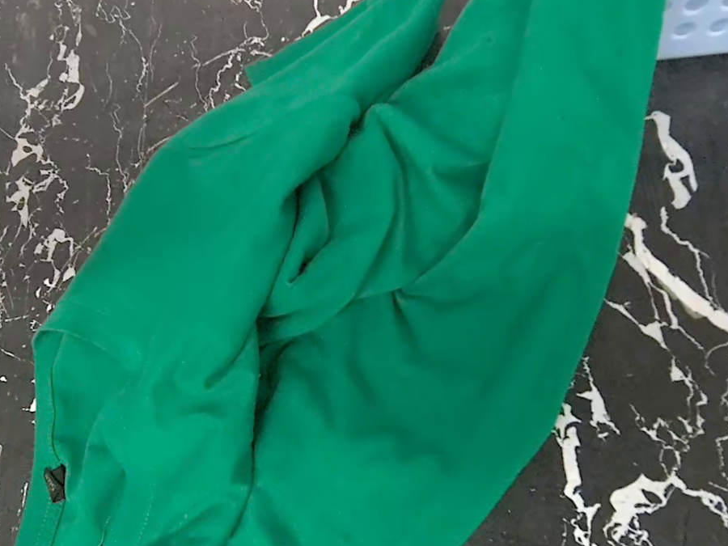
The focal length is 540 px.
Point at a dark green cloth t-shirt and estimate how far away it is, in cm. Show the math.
Position in the image: (314, 333)
Edges: (145, 170), (550, 425)
Span in pixels = √((550 - 145)² + (425 - 170)²) = 479 px
True span ≈ 25.5 cm
Distance = focal length · true span / span in pixels = 540 · 25.5 / 479 = 28.7 cm
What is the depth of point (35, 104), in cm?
41.3
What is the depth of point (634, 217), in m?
0.270
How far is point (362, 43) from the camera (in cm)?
31.8
